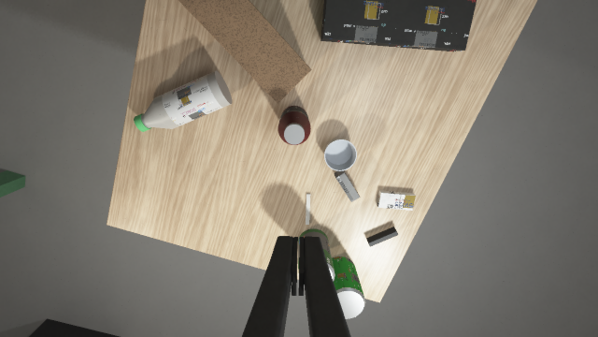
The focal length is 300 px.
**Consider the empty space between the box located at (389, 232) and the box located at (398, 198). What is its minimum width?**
5 centimetres

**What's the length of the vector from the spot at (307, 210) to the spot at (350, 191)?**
10 centimetres

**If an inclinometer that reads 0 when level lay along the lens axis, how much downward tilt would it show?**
72 deg

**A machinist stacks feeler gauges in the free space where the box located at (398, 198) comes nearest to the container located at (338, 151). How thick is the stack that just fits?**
9 centimetres

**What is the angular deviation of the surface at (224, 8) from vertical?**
90 deg

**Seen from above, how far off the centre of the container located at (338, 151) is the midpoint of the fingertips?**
10 centimetres

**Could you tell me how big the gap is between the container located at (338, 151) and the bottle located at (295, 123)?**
5 centimetres

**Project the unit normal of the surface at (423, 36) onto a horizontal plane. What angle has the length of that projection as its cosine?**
90 deg

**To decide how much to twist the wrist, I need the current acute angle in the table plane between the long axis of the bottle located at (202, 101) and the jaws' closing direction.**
23 deg

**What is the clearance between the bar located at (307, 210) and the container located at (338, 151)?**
8 centimetres

